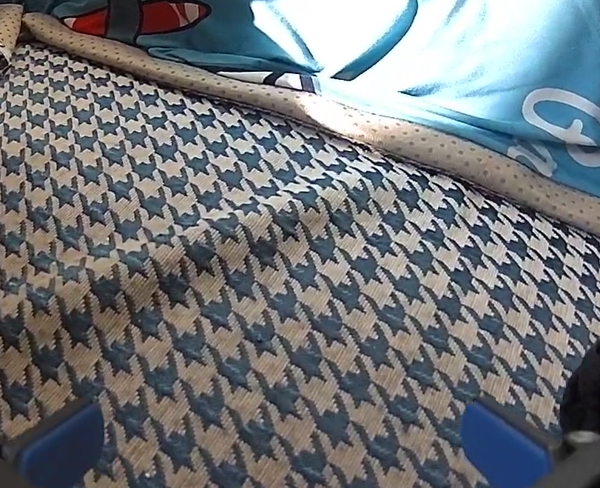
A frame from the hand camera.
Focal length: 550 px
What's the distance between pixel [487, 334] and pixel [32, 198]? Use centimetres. 26.2 cm
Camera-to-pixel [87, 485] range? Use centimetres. 19.0 cm
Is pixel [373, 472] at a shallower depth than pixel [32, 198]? yes
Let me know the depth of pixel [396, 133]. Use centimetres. 35.9 cm
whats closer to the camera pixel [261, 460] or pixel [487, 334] pixel [261, 460]
